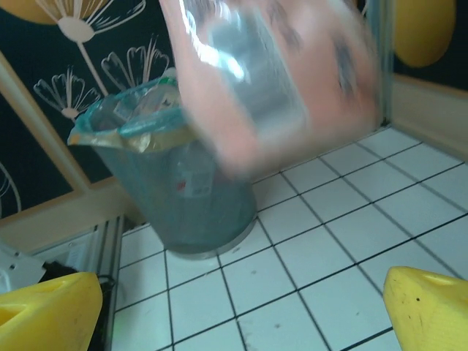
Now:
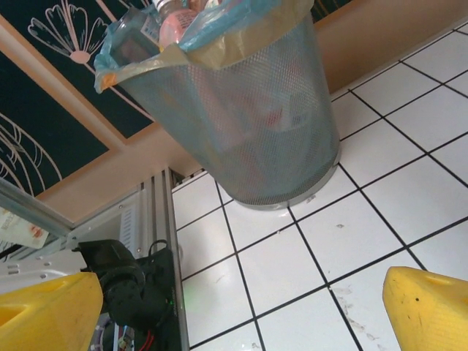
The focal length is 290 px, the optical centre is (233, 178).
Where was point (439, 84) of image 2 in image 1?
[338, 176]
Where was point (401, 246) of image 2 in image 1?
[294, 289]
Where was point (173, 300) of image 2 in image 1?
[103, 328]
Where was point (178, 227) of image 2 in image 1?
[121, 266]
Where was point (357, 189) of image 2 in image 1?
[271, 245]
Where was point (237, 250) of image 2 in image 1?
[169, 287]
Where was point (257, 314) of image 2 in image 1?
[175, 340]
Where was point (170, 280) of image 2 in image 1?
[105, 310]
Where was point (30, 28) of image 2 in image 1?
[36, 86]
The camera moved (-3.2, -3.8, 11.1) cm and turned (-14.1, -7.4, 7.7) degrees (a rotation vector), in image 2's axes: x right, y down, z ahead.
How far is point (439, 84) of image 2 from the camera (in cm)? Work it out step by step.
Match in image 1: (338, 176)
Lens distortion: small
Corrected for the turn = (338, 176) rotated by (14.1, 7.4, -7.7) degrees = (382, 82)
Shift in x = 382 - 439 = -57 px
Pixels from centre = 382 - 233 = 149 px
Depth = (focal length * move right - pixels from centre * move ahead) / shift = (290 * (-3.2) - 149 * 11.1) / (-57) = (-928 - 1653.9) / (-57) = -2581.9 / (-57) = 45.3 cm
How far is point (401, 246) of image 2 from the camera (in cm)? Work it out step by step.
Match in image 1: (294, 289)
Lens distortion: small
Corrected for the turn = (294, 289) rotated by (14.1, 7.4, -7.7) degrees = (339, 204)
Shift in x = 339 - 401 = -62 px
Pixels from centre = 339 - 233 = 106 px
Depth = (focal length * move right - pixels from centre * move ahead) / shift = (290 * (-3.2) - 106 * 11.1) / (-62) = (-928 - 1176.6) / (-62) = -2104.6 / (-62) = 33.9 cm
